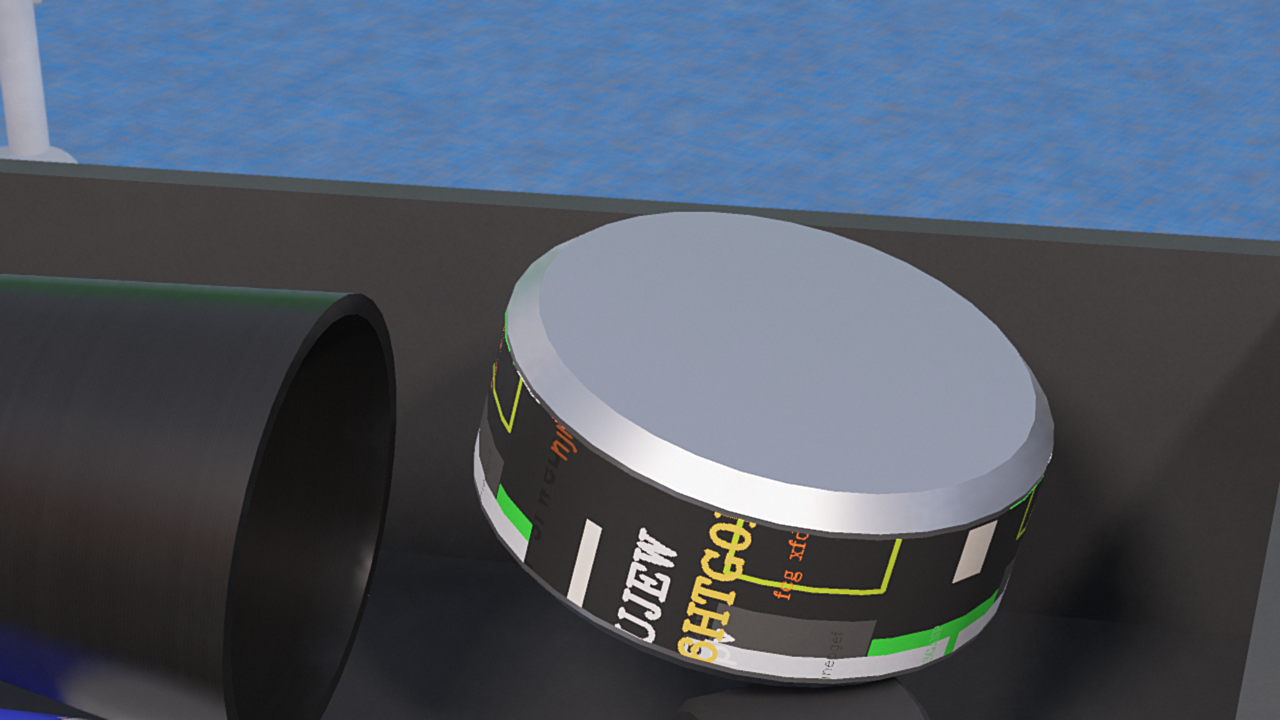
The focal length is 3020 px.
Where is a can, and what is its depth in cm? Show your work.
Location: (760, 448)
Edges: (495, 359), (1021, 541)
Size in the image = sqrt((1021 - 495)^2 + (541 - 359)^2) = 557 px
True size: about 8.2 cm
Distance from the camera = focal length * true size / size in the image = 3020 * 8.2 / 557 = 44.5 cm
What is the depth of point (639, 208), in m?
0.536
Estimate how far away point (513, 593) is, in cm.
55.8
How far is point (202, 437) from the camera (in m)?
0.400
